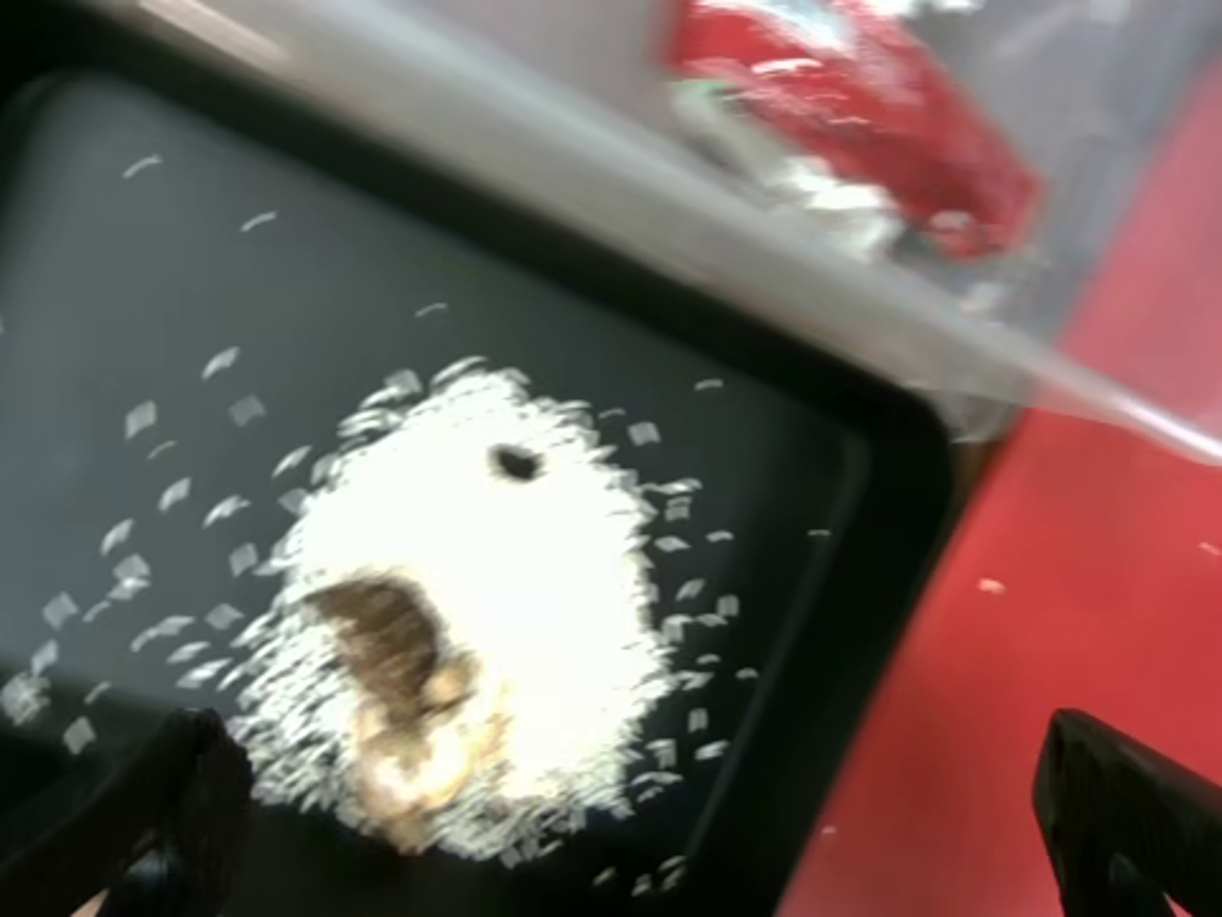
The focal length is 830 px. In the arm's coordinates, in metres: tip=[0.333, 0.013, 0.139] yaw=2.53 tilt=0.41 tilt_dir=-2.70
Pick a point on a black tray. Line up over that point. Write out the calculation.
Black tray: at (11, 98)
Going straight down, the gripper lands at: (532, 528)
Gap right in the image ~ -0.124 m
Gap up in the image ~ 0.109 m
Image right, in the arm's axes = (cos(yaw), sin(yaw)) = (cos(2.53), sin(2.53)) = (-0.819, 0.574)
Image up, in the arm's axes = (-sin(yaw), cos(yaw)) = (-0.574, -0.819)
Move = gap right * image right + gap up * image up = -0.124 * (-0.819, 0.574) + 0.109 * (-0.574, -0.819) = (0.039, -0.160) m
Target = tip + move = (0.333, 0.013) + (0.039, -0.160) = (0.372, -0.147) m
Distance to move = sqrt(0.039**2 + (-0.160)**2) = 0.165 m
Already lined up (within 0.02 m)? 0.165 >= 0.02, so no
